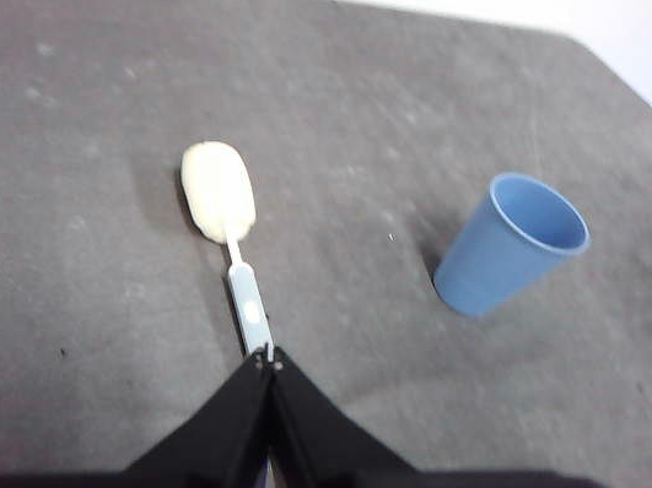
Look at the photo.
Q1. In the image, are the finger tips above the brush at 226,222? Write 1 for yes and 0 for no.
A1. 0

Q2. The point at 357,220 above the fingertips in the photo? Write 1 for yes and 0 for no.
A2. 1

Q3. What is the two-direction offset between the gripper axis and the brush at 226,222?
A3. 0.032 m to the left / 0.055 m down

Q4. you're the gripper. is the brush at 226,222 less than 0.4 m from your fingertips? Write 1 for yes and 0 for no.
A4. 1

